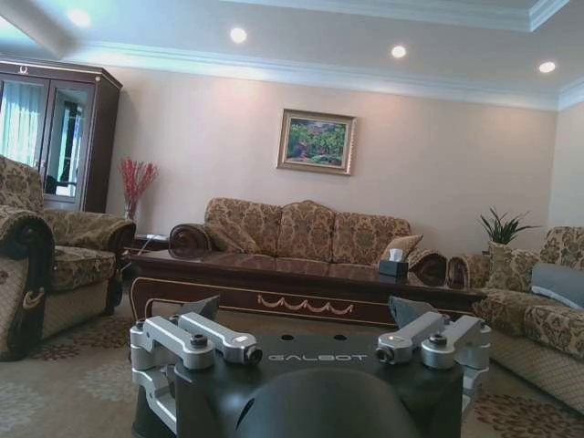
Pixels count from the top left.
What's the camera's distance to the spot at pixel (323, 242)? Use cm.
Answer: About 344.5 centimeters from the camera.
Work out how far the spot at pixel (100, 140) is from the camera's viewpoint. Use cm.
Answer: Around 352.2 centimeters.
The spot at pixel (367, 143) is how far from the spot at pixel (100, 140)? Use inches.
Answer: It comes to 106.8 inches.
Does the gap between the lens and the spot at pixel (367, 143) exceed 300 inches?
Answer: No.
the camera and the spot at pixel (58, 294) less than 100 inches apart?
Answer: Yes.
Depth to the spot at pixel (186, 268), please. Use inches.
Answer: It's about 65.1 inches away.
